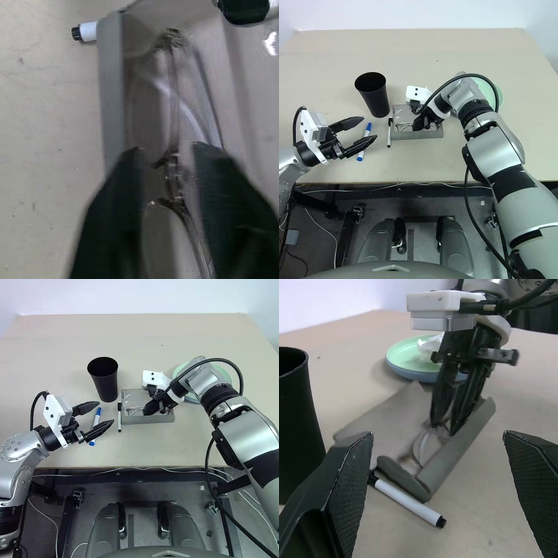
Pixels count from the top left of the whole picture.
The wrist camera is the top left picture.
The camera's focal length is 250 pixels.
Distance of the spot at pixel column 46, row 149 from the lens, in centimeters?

12.2 cm

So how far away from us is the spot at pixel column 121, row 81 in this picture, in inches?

4.1 in

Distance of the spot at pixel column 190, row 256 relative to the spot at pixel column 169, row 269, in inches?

0.4 in

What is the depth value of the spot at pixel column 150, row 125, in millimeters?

108 mm

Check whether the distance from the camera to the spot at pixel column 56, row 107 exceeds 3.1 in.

yes

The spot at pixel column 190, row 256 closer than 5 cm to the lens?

no

